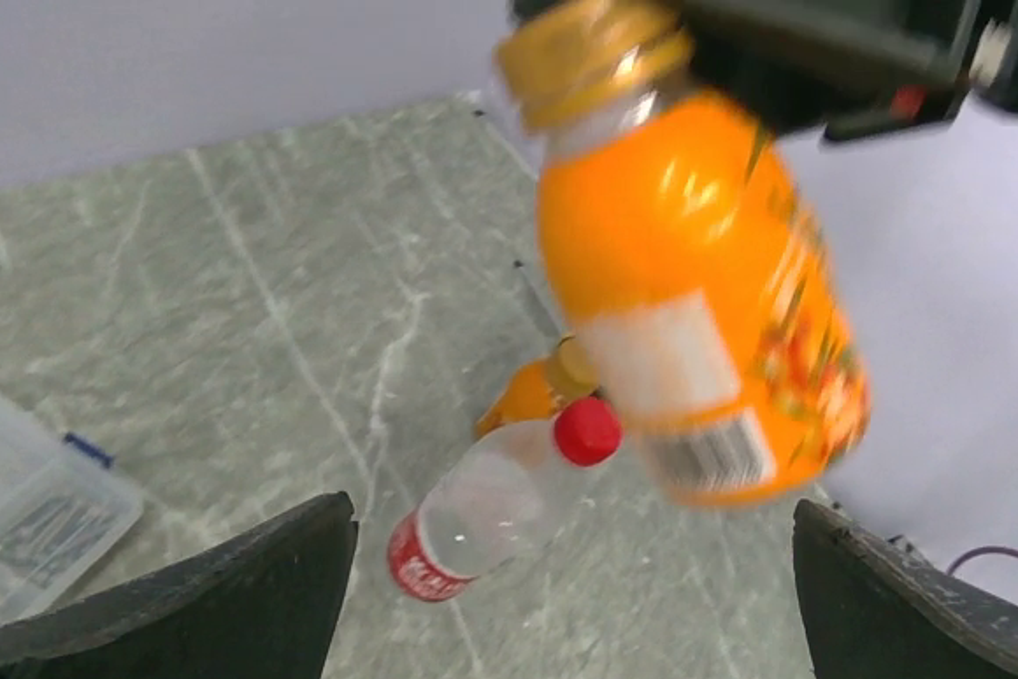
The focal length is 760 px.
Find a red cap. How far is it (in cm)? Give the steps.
Location: (585, 428)
Endpoints: (568, 405), (604, 459)
Size in the image = √((604 - 568)² + (459 - 405)²) = 65 px
Physical size ≈ 3.1 cm
Distance from the camera = focal length · physical size / size in the image = 760 · 3.1 / 65 = 36.2 cm
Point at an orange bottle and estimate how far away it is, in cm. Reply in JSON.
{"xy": [555, 378], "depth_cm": 54.3}
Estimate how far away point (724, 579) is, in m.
0.68
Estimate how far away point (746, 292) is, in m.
0.15
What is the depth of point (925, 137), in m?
0.67
